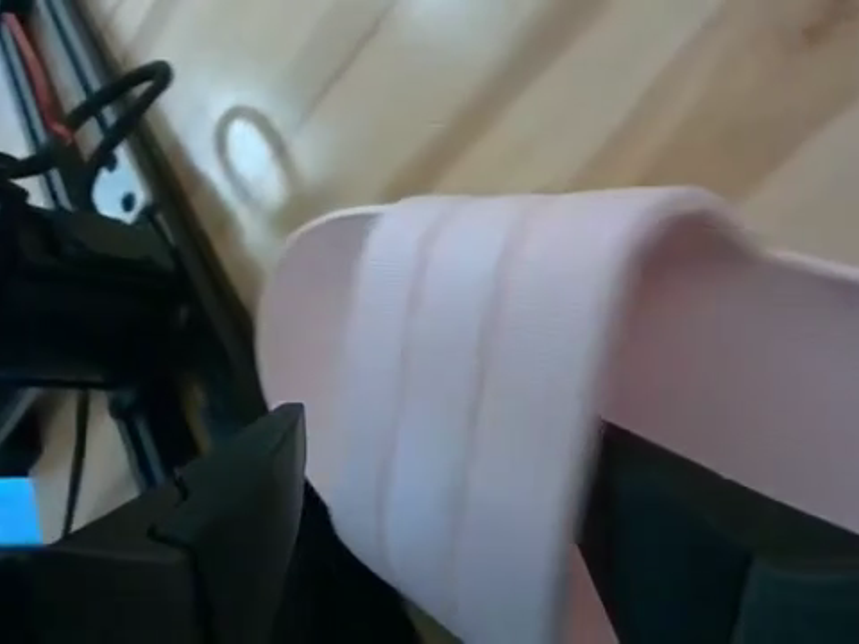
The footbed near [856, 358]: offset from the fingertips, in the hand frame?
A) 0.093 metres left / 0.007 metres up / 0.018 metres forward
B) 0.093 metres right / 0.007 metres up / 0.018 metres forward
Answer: B
